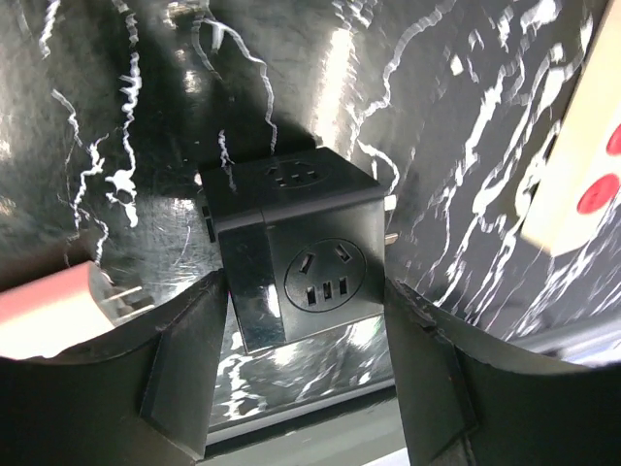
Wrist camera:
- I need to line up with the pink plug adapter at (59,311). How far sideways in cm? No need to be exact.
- Around 10 centimetres left.
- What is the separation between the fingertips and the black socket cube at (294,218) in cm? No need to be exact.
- About 4 centimetres straight-line.
